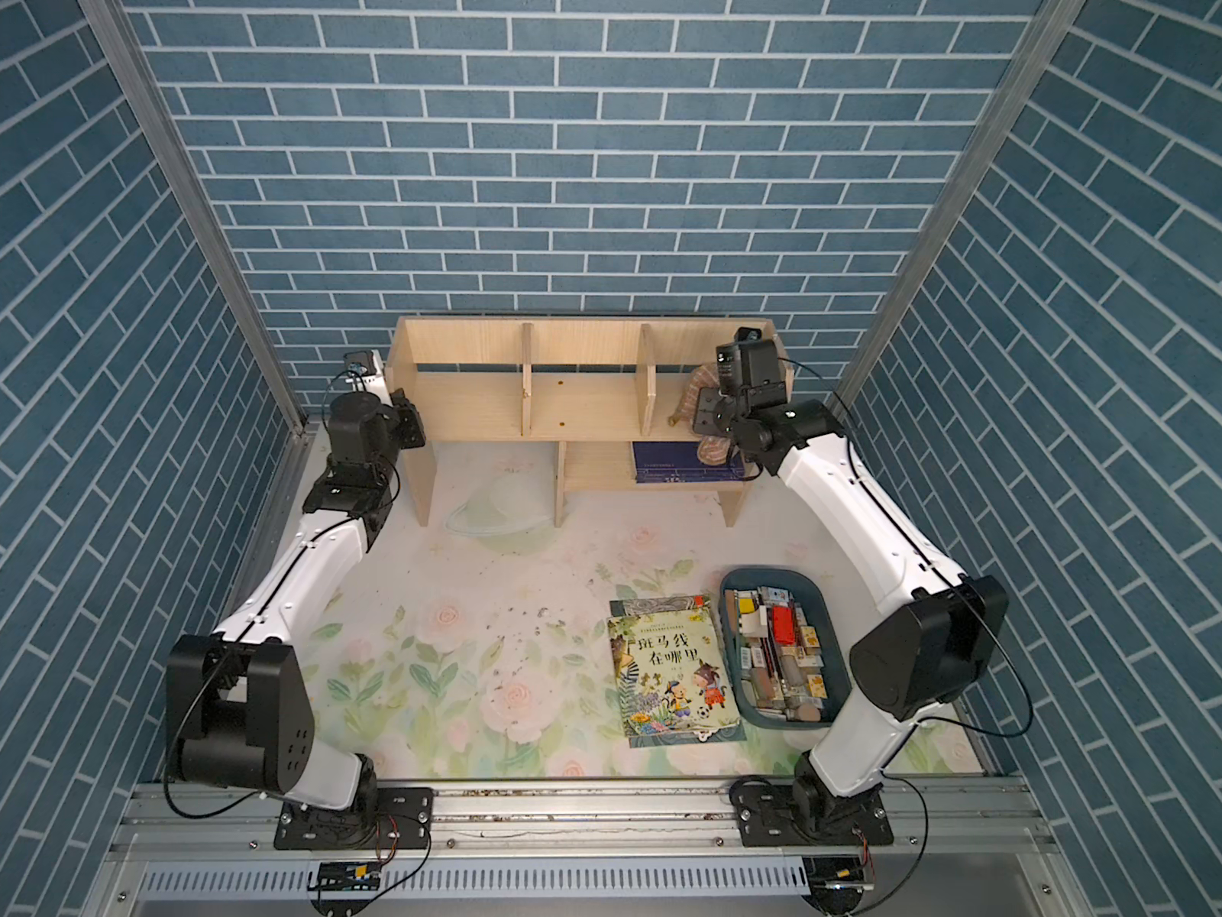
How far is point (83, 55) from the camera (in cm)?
69.7
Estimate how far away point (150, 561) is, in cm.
80.5
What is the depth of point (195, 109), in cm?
80.6
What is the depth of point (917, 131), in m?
0.833
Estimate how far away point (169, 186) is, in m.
0.851
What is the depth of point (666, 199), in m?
0.901
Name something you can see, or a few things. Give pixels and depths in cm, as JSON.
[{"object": "red item in tray", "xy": [783, 626], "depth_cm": 90.3}, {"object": "illustrated children's picture book", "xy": [677, 690], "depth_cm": 85.0}, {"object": "teal storage tray", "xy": [789, 662], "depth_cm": 86.6}]
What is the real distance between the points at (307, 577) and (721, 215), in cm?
83.3
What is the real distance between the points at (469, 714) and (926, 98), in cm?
111.0
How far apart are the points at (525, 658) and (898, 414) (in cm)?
81.7
